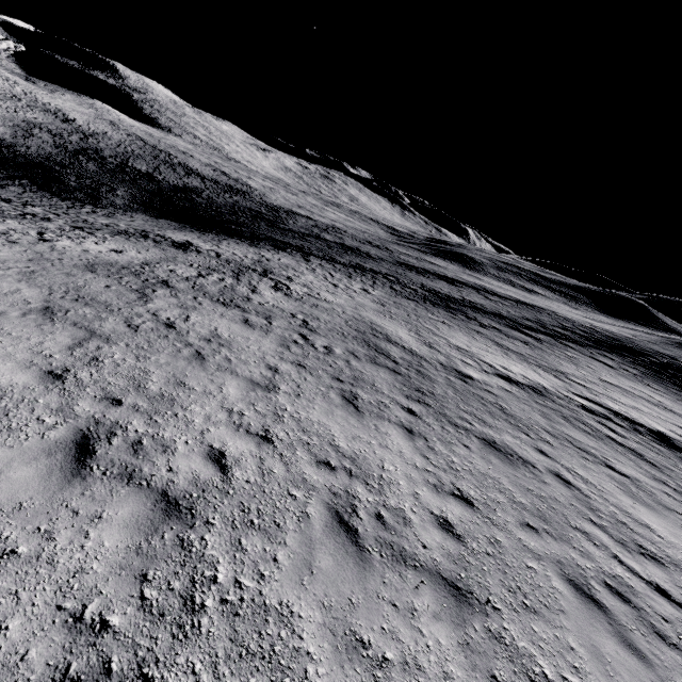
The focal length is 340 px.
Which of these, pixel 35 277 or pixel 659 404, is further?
pixel 659 404

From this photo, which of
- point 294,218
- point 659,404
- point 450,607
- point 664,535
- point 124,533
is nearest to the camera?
point 124,533

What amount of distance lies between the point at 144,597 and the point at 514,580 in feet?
17.0

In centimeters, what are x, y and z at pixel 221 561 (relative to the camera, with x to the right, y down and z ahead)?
(-147, 270, 418)

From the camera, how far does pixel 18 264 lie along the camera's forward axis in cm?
1179

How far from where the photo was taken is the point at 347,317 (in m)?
18.9

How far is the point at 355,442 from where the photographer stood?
24.6ft

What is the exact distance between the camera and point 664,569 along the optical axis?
6.75 meters

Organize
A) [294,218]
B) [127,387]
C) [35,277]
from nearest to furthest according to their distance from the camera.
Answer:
[127,387] → [35,277] → [294,218]

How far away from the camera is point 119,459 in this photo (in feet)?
16.8

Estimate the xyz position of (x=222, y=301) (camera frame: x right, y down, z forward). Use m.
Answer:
(-5.19, -1.74, 14.88)

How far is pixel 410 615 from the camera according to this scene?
4.28 meters

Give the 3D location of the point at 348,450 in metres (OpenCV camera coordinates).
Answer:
(0.17, 2.29, 7.16)

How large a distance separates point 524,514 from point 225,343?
8822 mm

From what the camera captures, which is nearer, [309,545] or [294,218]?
[309,545]

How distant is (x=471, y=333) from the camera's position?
25359 mm

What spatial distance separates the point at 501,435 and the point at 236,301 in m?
11.9

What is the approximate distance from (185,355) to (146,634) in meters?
6.56

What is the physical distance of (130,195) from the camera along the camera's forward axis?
56.4 meters

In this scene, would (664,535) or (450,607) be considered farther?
(664,535)

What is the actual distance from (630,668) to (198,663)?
5519 millimetres

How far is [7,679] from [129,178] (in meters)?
80.6

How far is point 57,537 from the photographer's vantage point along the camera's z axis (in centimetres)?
386
